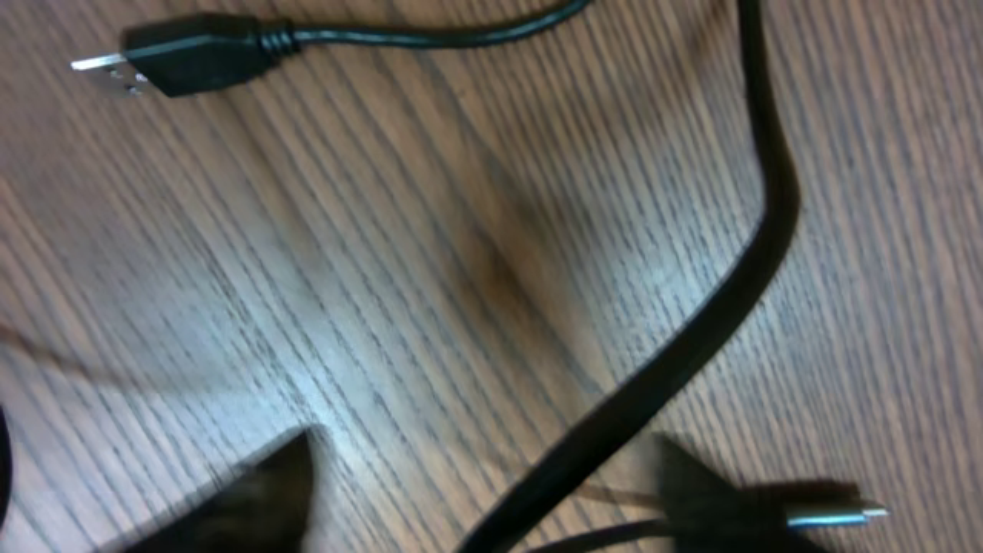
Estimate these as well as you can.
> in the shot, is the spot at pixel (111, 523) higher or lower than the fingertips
Lower.
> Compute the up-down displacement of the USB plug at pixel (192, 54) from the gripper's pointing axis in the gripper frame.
0.068 m up.
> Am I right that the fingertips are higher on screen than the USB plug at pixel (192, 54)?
No.
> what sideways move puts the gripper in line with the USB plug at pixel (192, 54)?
0.069 m to the left.
